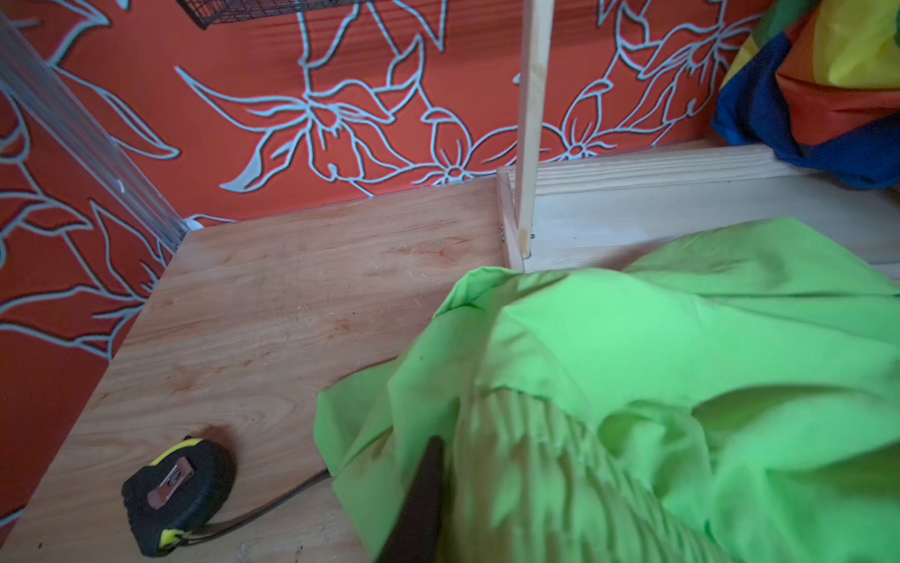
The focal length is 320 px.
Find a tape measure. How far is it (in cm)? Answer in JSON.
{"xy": [173, 495], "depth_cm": 25.7}
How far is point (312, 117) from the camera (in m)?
0.476
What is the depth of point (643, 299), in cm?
16.6
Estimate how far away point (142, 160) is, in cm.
47.2
